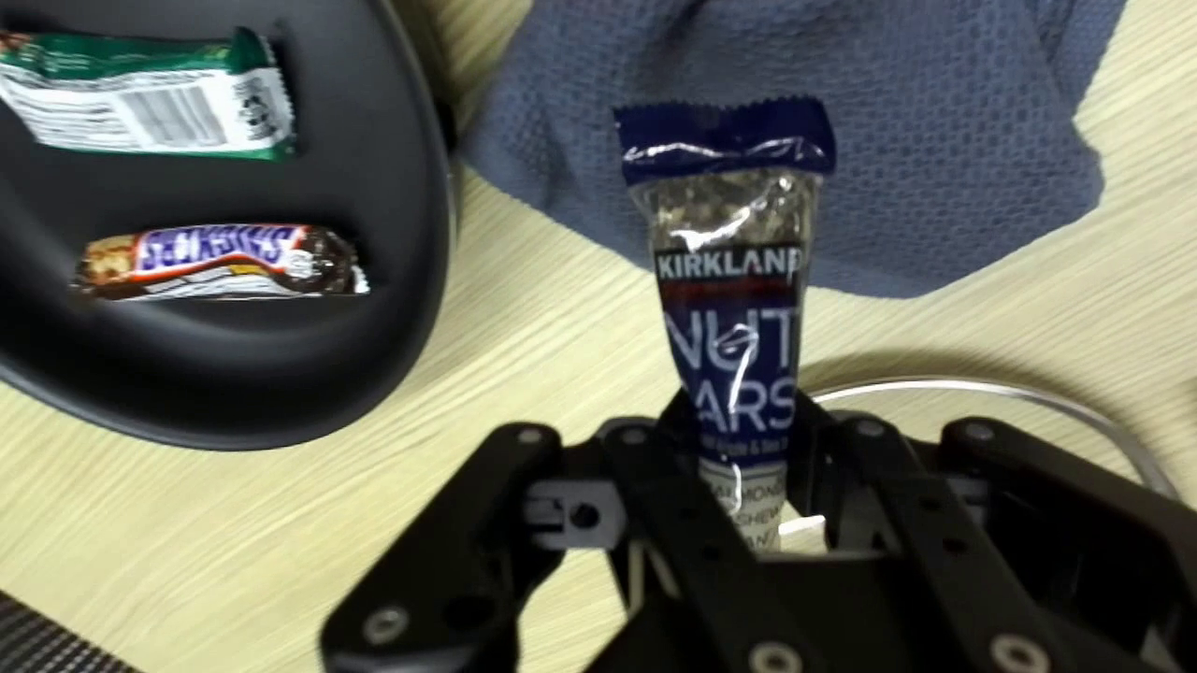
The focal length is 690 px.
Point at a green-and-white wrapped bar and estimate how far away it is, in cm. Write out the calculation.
Pixel: (158, 104)
Opposite edges: (148, 38), (148, 153)
Apparent size = 153 - 38 = 115 px
Physical size: about 4.4 cm
Depth = focal length * physical size / apparent size = 690 * 4.4 / 115 = 26.4 cm
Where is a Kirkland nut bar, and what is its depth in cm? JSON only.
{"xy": [728, 326], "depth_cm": 12.6}
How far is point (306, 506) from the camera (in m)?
0.437
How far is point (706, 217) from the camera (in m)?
0.121
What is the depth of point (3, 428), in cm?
43.9
